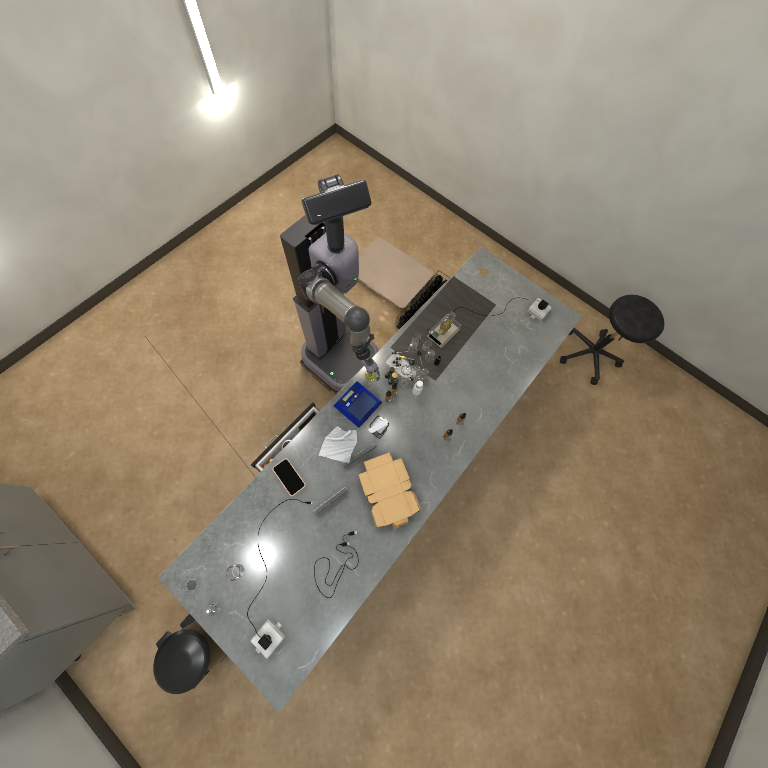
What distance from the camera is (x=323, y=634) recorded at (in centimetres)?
146.4

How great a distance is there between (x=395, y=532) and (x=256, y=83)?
303.9 cm

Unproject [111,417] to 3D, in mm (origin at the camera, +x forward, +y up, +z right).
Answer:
(2461, -218, -1773)

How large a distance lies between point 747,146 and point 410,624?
2.942m

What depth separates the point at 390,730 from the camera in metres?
1.977

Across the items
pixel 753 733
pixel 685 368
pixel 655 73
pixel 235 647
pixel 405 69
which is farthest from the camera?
pixel 685 368

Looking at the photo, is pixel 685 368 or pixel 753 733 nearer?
pixel 753 733

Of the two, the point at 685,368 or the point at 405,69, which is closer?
the point at 405,69

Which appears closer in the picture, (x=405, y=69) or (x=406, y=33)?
(x=406, y=33)

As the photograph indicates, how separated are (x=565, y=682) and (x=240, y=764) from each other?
175.5 cm

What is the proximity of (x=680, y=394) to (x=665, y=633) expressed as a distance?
1577 millimetres

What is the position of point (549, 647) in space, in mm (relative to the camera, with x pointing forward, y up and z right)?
(2152, -1499, 942)

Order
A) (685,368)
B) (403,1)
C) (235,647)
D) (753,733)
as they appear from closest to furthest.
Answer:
(235,647) < (753,733) < (403,1) < (685,368)

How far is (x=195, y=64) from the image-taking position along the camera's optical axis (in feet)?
7.379

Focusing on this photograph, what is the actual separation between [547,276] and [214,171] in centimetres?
268.5

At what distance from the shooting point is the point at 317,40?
9.081 feet

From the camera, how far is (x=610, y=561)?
91.84 inches

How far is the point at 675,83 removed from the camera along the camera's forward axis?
177.2 cm

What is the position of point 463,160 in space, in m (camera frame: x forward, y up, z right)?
(2.826, 1.670, 0.594)

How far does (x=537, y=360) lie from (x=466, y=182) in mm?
1773

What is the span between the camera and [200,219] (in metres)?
2.963

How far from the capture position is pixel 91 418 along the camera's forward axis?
2.451m

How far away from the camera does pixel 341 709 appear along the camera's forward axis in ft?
6.549
